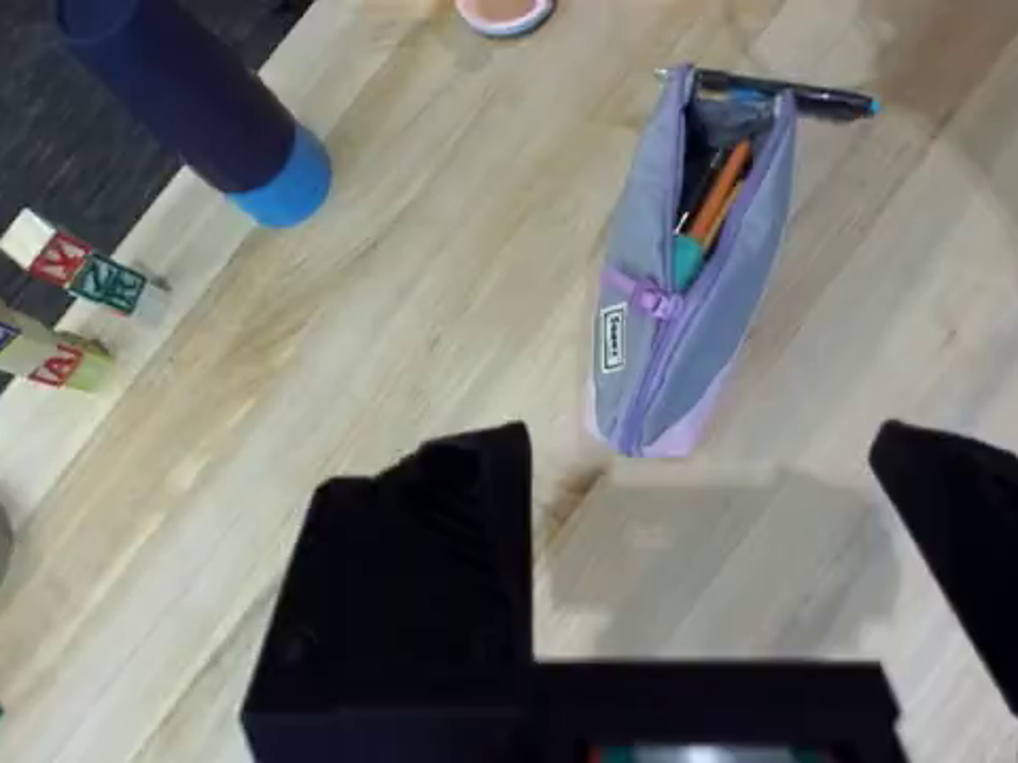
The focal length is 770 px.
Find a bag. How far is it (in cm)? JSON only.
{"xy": [671, 329], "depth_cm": 40.6}
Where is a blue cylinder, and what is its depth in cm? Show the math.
Pixel: (158, 60)
Edge pixels: (157, 136), (233, 54)
Apparent size = √((233 − 157)² + (136 − 54)²) = 112 px
Actual size ≈ 6.6 cm
Depth = focal length × actual size ÷ apparent size = 770 × 6.6 ÷ 112 = 45.4 cm
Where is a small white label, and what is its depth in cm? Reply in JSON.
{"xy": [613, 314], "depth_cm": 45.4}
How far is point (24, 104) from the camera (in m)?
1.744
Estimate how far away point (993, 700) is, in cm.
42.2
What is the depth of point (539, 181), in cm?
53.9
